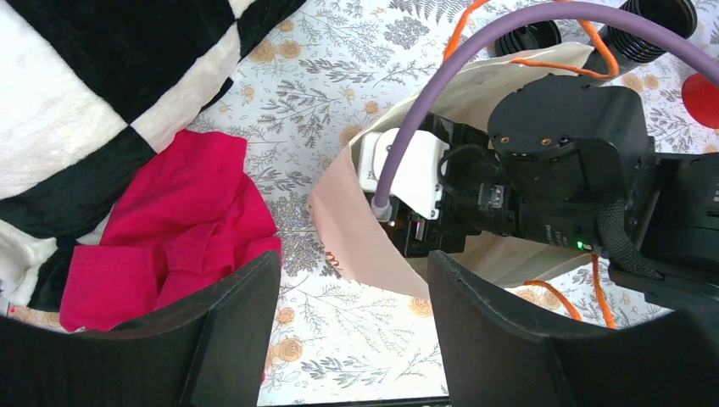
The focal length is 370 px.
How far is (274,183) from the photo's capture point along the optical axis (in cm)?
47.5

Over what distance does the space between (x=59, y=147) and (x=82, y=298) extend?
15.7 cm

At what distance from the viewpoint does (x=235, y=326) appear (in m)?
0.095

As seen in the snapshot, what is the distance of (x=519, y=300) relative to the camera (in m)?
0.091

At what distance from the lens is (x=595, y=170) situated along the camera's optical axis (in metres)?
0.184

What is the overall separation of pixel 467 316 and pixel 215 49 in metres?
0.376

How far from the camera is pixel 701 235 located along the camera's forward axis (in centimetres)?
18.1

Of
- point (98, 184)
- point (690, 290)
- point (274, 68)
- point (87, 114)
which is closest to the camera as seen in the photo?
point (690, 290)

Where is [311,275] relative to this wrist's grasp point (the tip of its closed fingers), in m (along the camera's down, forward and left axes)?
(0.066, 0.308, 0.060)

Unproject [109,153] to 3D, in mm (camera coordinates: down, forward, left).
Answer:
(-51, 341, 237)

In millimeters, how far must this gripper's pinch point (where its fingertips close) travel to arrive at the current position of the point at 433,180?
143

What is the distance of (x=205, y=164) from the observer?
17.78 inches

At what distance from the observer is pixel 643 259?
0.643 feet

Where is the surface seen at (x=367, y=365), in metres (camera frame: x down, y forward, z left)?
(0.194, 0.445, -0.008)

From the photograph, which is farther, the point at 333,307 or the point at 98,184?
the point at 333,307

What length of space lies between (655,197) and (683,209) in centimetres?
1.7

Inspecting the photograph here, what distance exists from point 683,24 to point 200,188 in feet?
2.182

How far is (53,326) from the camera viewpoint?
0.401 m

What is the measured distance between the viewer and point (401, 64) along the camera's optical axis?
1.793 ft

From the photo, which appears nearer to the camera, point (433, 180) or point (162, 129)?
point (433, 180)

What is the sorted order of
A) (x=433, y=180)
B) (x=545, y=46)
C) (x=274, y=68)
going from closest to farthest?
(x=433, y=180)
(x=274, y=68)
(x=545, y=46)

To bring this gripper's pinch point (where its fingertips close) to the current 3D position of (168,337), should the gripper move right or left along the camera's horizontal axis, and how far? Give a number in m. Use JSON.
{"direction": "left", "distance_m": 0.031}

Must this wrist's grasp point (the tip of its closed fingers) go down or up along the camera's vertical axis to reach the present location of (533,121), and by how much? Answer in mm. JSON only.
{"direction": "up", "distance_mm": 65}

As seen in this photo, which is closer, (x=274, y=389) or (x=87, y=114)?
(x=87, y=114)

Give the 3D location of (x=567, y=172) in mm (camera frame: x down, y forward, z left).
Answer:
(-19, 193, -110)

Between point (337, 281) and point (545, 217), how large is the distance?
11.05 inches

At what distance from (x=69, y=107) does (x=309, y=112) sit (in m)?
0.276
